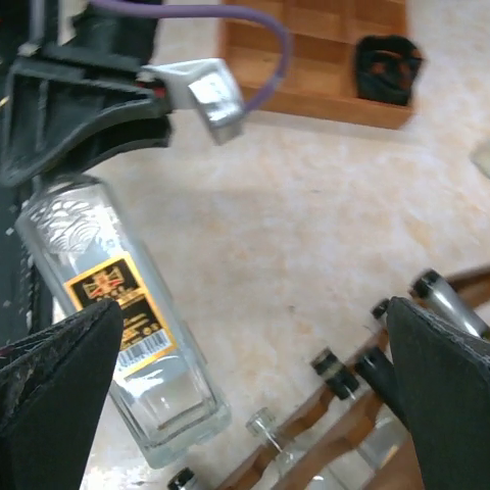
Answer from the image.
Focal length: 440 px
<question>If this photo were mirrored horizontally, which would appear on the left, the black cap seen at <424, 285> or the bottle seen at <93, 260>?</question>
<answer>the black cap</answer>
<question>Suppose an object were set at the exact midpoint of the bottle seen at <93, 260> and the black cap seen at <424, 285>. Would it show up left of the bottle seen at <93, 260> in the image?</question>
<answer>no</answer>
